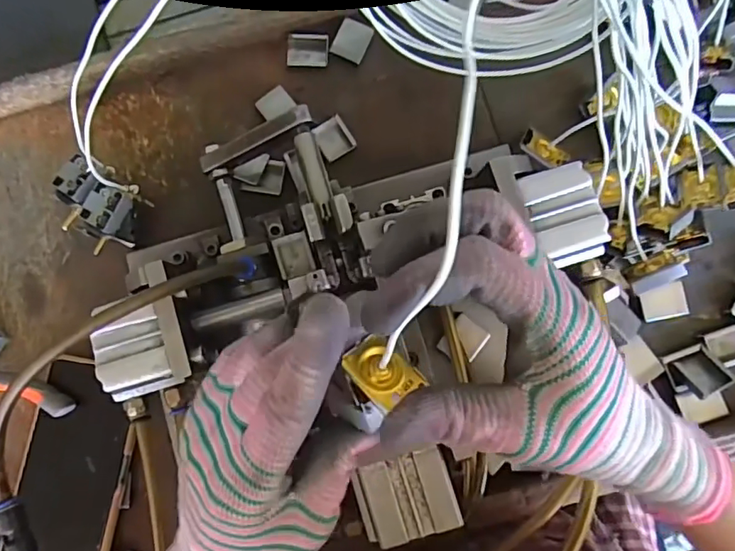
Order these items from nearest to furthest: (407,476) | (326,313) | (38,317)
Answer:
(326,313), (407,476), (38,317)

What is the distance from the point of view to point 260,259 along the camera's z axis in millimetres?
353

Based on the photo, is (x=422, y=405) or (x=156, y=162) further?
(x=156, y=162)

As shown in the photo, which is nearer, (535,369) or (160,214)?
(535,369)

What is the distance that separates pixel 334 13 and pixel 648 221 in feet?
0.887

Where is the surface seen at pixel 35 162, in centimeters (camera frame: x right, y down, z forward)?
(-26.5, -9.0, 40.4)

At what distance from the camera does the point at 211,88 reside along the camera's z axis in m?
0.415

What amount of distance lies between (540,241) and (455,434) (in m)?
0.161

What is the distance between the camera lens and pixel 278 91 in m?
0.408

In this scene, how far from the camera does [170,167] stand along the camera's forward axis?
0.408m

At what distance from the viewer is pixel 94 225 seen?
34.2cm

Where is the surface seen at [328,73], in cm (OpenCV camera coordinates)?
(-3.1, -16.0, 42.0)

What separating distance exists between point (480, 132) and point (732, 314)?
22.9cm

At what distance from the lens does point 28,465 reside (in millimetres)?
366

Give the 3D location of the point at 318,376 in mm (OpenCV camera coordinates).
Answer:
(-17, 35, 182)

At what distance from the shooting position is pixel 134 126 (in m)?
0.409

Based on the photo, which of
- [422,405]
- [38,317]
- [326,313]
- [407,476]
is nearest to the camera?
[326,313]

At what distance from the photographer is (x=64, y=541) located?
354mm

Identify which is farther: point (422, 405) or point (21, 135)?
point (21, 135)

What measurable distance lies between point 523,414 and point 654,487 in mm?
69

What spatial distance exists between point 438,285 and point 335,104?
27.2 cm

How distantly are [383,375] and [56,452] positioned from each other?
28.8 cm

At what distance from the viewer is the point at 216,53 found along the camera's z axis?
409 mm
